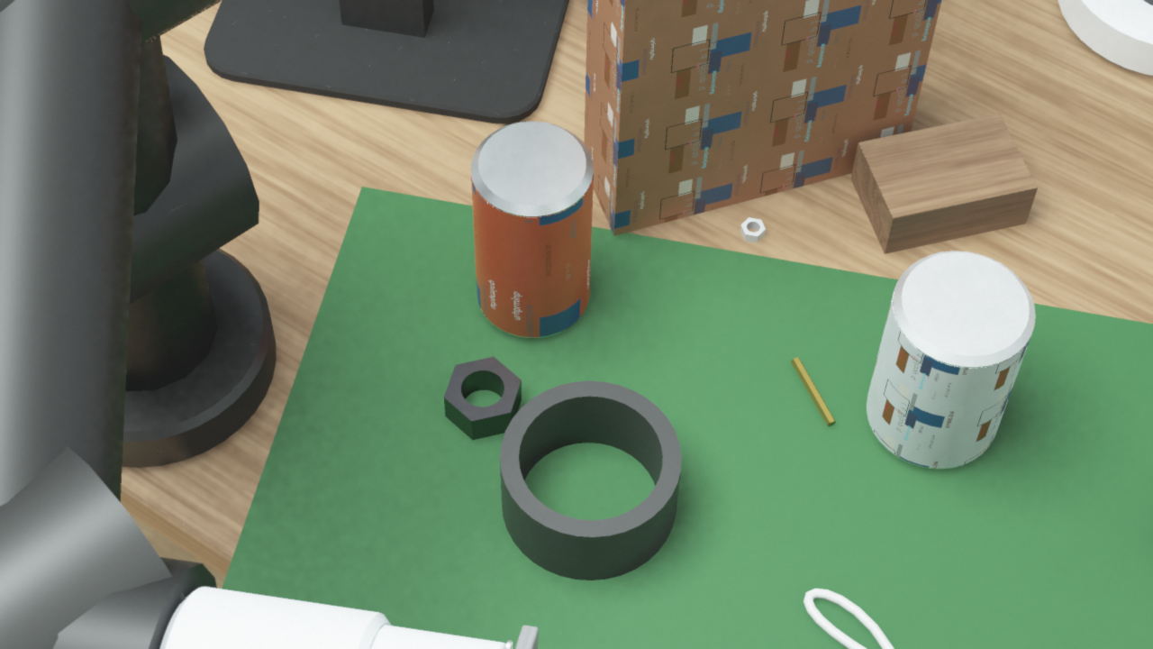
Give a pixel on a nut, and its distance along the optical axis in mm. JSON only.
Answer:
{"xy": [754, 225], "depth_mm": 1178}

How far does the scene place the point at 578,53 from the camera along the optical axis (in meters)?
1.26

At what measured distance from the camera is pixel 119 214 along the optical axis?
0.77m

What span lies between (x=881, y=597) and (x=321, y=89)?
1.558ft

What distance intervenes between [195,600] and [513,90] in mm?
596

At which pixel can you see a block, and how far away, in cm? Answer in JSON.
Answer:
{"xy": [942, 183], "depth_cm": 115.7}

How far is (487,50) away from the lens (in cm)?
124.6

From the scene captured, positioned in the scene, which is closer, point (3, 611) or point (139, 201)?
point (3, 611)

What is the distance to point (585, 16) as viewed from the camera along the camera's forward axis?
4.194 feet

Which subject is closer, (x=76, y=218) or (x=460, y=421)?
(x=76, y=218)

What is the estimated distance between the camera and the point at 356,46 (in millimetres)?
1247

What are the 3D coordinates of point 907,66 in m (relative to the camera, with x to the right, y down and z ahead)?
(0.192, -0.150, 1.135)

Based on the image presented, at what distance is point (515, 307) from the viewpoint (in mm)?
1104

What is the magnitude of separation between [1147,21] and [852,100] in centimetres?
22.7

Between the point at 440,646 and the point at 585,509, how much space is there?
390 mm

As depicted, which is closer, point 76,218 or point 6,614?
point 6,614

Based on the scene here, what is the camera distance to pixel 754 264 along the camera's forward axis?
1.16m

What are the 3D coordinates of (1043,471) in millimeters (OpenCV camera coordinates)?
(259, 82, 1085)

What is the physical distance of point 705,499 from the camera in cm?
107.2
